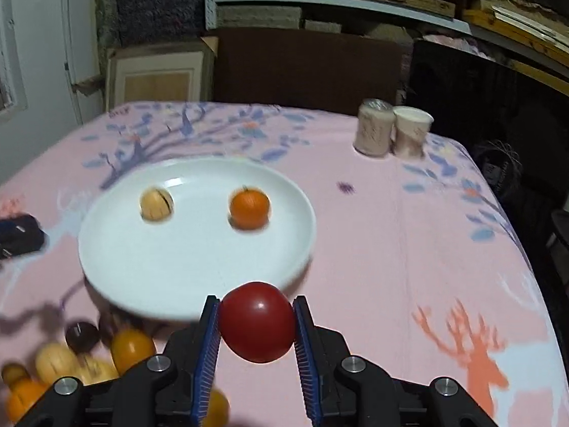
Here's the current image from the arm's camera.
[INFO] estimated width of the small red tomato at column 256, row 319: 2.7cm
[INFO] the paper cup at column 414, row 122 camera depth: 46.1cm
[INFO] the small red tomato at column 256, row 319 or the white plate at column 149, row 269 in front: The small red tomato
[INFO] measured depth of the can at column 375, row 117: 47.4cm
[INFO] measured distance the white plate at column 149, row 269 to the can at column 375, row 117: 41.7cm
